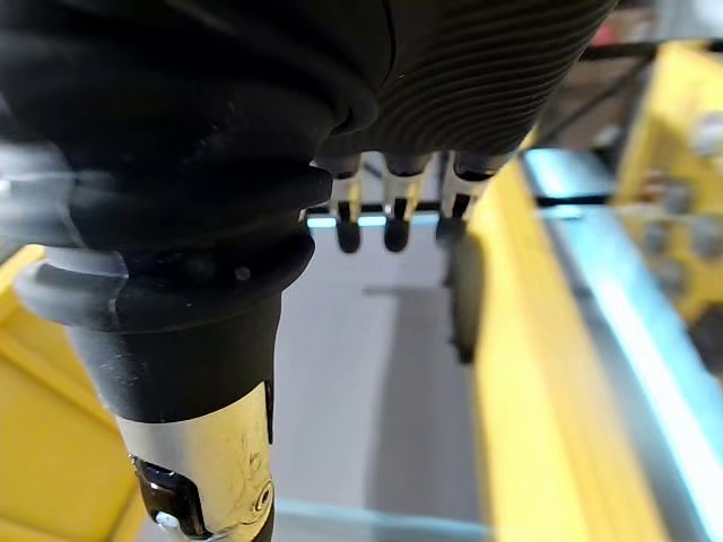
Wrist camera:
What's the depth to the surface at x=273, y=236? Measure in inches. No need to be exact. 3 inches.
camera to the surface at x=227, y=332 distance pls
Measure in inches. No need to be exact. 3 inches.
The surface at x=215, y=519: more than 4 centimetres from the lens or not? Yes.
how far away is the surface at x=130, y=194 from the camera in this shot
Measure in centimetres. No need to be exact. 5 centimetres.
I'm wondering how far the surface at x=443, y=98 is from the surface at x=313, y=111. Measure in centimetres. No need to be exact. 3 centimetres.
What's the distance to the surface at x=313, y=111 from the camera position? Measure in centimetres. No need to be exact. 6 centimetres.
